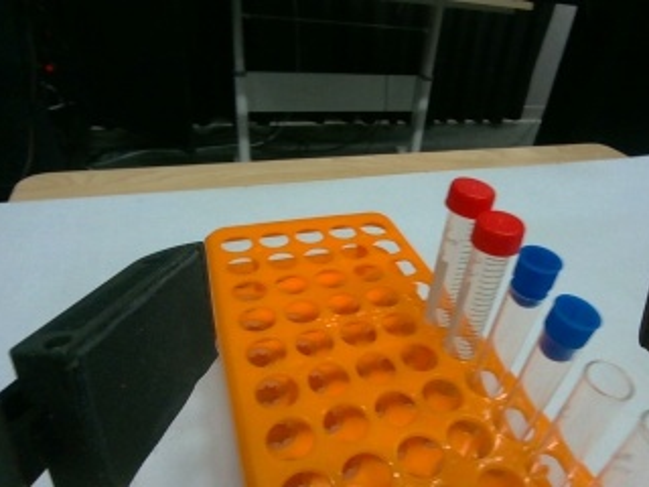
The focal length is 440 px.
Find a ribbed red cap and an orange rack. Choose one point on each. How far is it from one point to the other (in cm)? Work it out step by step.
Ribbed red cap: at (469, 197), depth ≈ 19.0 cm
Orange rack: at (359, 410), depth ≈ 18.4 cm
Gap across the image ≈ 10.1 cm
Depth gap = 19.0 - 18.4 = 0.6 cm
Distance = sqrt(gap across the image^2 + depth gap^2) = sqrt(10.1^2 + 0.6^2) = 10.1 cm
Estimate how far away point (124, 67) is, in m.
1.569
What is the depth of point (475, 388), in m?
0.199
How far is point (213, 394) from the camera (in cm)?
23.7
